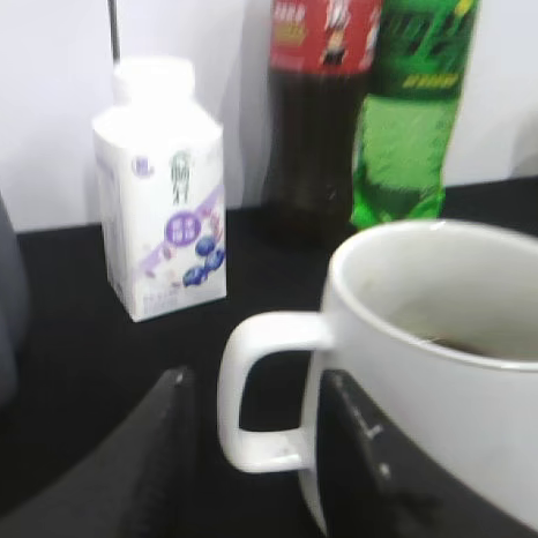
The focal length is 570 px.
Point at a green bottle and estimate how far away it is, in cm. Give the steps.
Position in the image: (410, 106)
Opposite edges: (362, 104), (453, 120)
Size in the image = √((453 - 362)² + (120 - 104)²) = 92 px
True size ≈ 5.6 cm
Depth = focal length · true size / size in the image = 570 · 5.6 / 92 = 34.7 cm
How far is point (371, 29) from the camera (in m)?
0.313
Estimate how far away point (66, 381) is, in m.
0.248
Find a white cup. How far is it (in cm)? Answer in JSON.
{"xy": [510, 416], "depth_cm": 13.8}
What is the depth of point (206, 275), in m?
0.299
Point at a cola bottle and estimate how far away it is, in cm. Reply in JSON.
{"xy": [323, 39], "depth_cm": 30.6}
